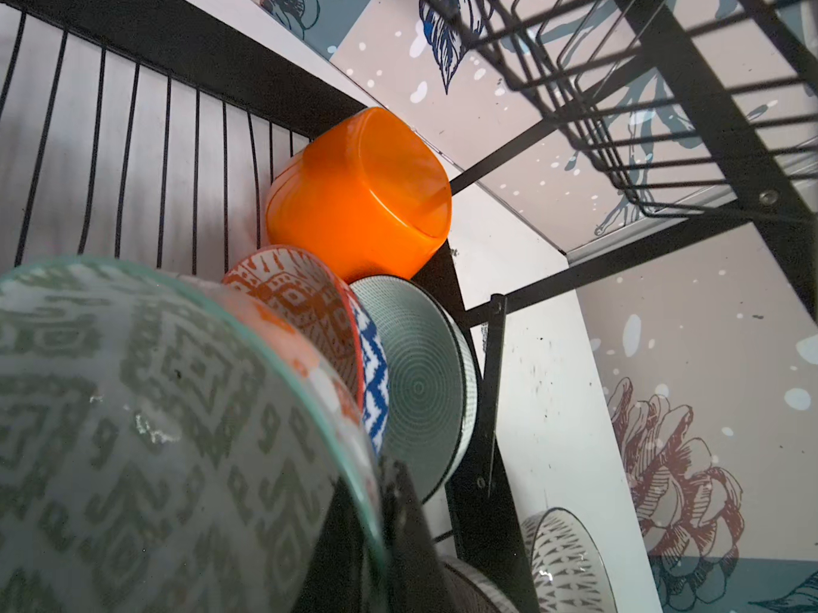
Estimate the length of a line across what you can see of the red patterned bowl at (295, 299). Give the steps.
Physical size ≈ 8.6 cm
Edges: (256, 252), (388, 394)
Size in the image = √((388 - 256)² + (394 - 252)²) = 194 px
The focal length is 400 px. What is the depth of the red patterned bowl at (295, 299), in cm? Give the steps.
Depth = focal length · physical size / size in the image = 400 · 8.6 / 194 = 17.7 cm
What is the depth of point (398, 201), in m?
0.228
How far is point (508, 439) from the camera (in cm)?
38.7
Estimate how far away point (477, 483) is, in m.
0.258
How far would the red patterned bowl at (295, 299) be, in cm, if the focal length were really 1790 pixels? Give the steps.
Depth = focal length · physical size / size in the image = 1790 · 8.6 / 194 = 79.4 cm
